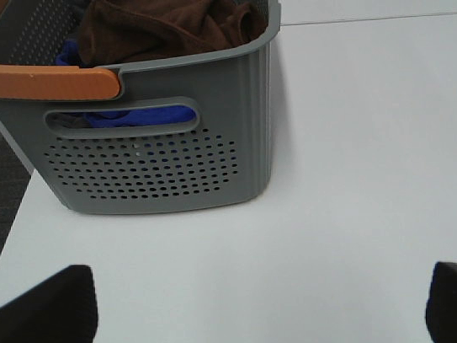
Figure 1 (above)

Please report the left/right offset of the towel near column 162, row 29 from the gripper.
left: 9.8 cm

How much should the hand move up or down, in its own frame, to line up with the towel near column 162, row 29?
up: 6.8 cm

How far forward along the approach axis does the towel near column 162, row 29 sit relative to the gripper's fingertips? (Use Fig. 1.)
36.1 cm

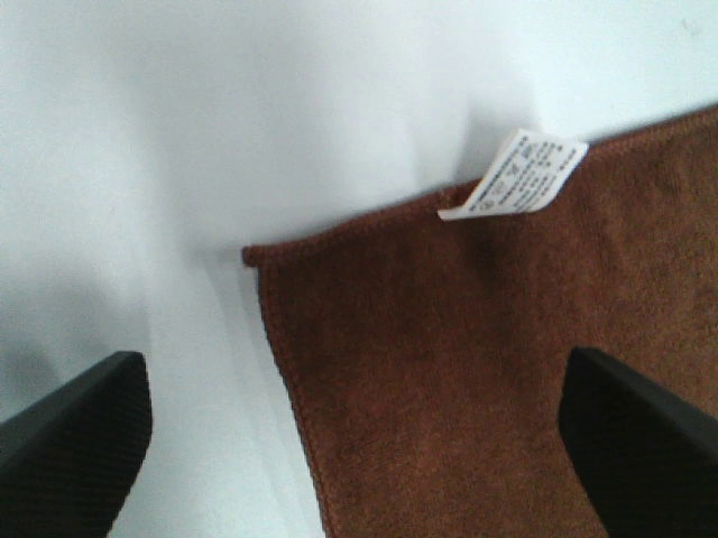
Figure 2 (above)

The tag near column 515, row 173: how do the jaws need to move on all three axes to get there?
right: 3.9 cm; up: 4.1 cm; forward: 3.1 cm

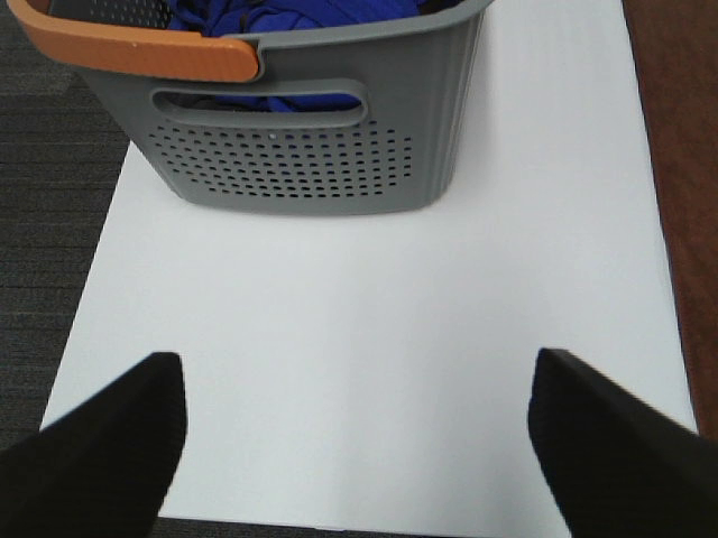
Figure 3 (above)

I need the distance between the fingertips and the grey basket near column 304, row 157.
24.9 cm

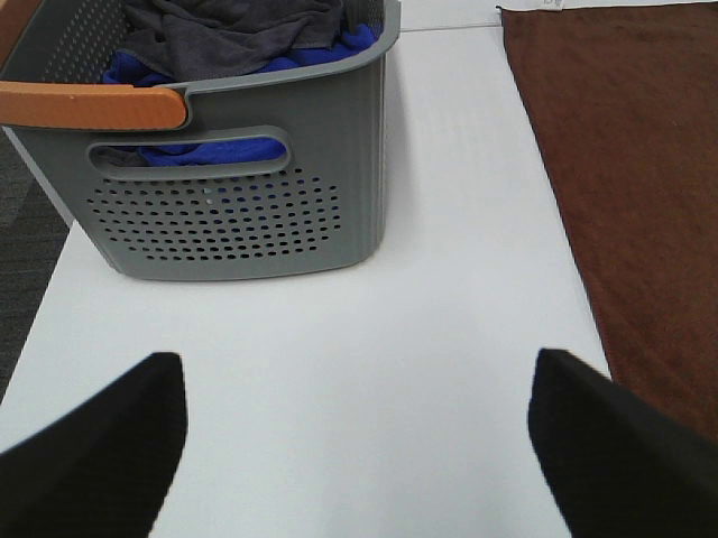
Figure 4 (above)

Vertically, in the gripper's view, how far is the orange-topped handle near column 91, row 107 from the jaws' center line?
up: 3.6 cm

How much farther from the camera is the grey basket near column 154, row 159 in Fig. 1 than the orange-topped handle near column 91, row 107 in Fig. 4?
7.4 cm

